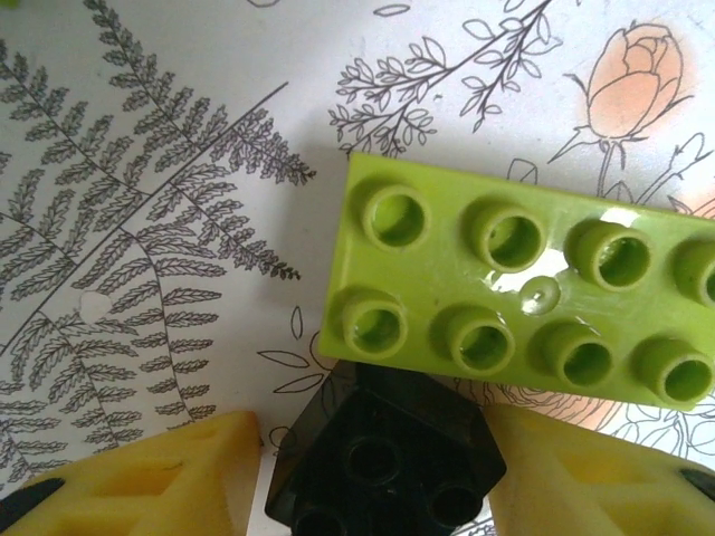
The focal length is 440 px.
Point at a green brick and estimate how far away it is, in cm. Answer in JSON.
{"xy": [473, 276], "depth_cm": 6.4}
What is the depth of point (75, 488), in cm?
6.2
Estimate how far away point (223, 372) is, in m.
0.09
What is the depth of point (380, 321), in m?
0.07
